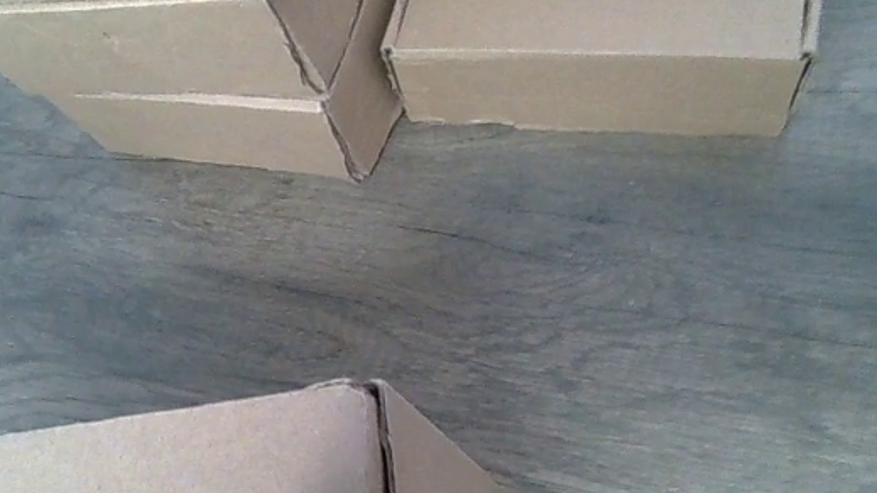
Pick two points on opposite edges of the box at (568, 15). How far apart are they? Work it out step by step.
Real size: about 17.9 cm
Edges: (394, 15), (818, 15)
Size in pixels = 818 - 394 = 424 px
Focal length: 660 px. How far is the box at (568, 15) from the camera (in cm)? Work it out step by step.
Distance = focal length * real size / size in pixels = 660 * 17.9 / 424 = 27.9 cm
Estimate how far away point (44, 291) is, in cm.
39.7
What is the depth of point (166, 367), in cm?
35.1
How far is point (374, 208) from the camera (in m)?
0.349
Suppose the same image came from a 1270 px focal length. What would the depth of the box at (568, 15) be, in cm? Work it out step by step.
Distance = focal length * real size / size in pixels = 1270 * 17.9 / 424 = 53.6 cm
